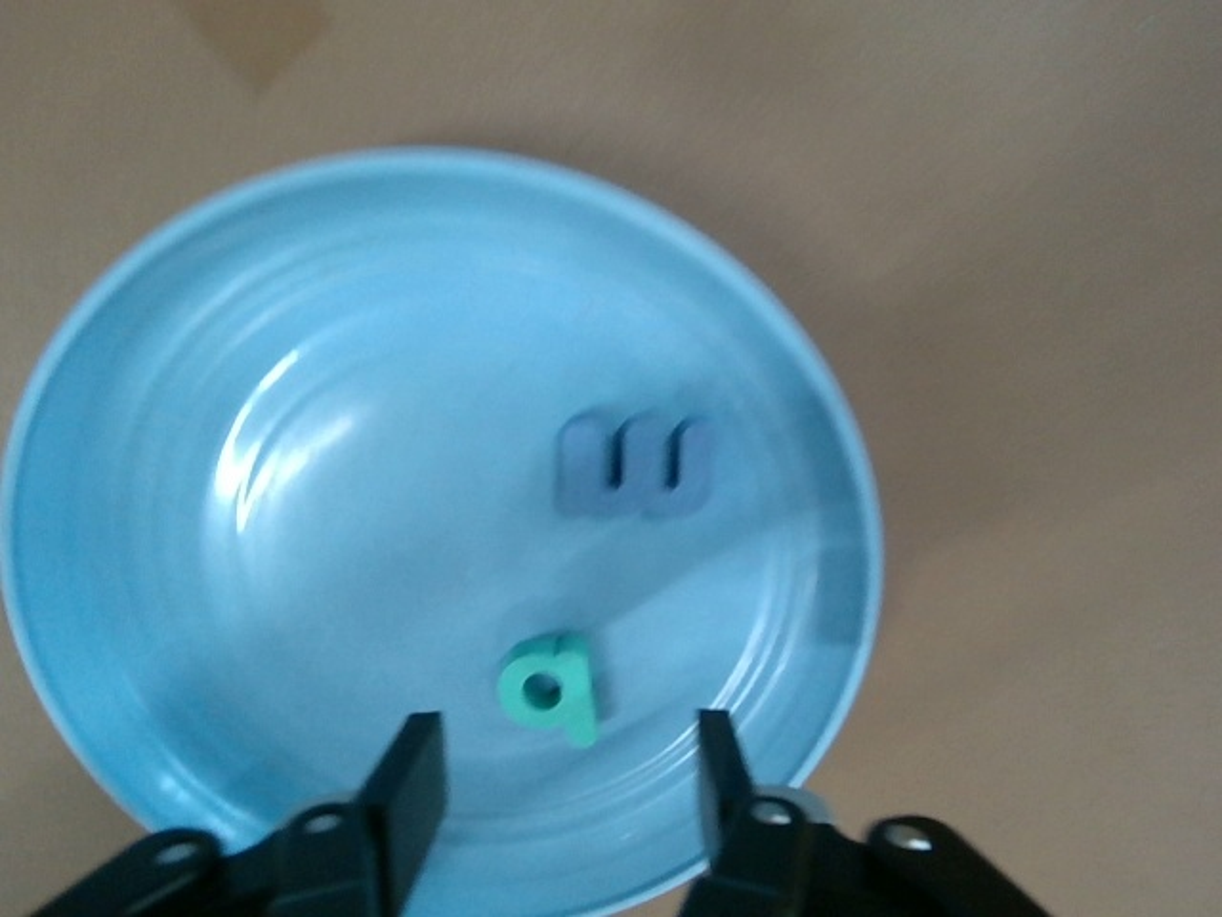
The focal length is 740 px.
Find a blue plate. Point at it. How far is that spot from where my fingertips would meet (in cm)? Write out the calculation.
Where the fingertips would meet: pixel (570, 746), depth ≈ 16.4 cm
Blue plate: pixel (153, 574), depth ≈ 17.6 cm
Forward = object depth - fingertip depth = 17.6 - 16.4 = 1.2 cm
Right of the fingertips ≈ -10.1 cm
Down from the fingertips ≈ -3.6 cm
Total distance = √(forward² + right² + down²) = √(1.2² + (-10.1)² + (-3.6)²) = 10.8 cm
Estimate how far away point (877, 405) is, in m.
0.186
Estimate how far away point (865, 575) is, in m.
0.175
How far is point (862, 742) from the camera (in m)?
0.216
